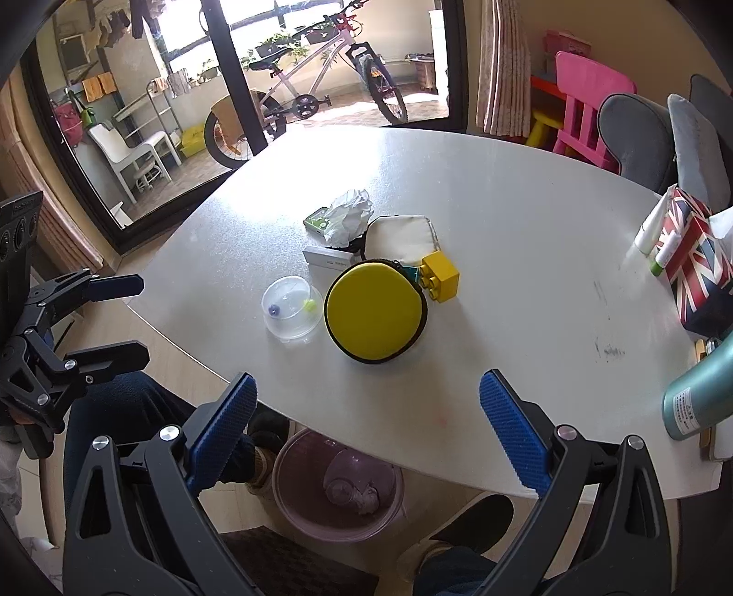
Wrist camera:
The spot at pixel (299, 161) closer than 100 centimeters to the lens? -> yes
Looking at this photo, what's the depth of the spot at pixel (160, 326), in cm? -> 28.8 centimeters
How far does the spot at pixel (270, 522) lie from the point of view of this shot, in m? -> 0.483 meters
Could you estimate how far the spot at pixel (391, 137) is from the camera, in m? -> 0.473 meters
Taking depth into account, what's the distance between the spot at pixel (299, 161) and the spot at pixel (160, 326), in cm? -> 36.8 centimeters
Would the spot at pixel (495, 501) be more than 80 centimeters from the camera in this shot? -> no
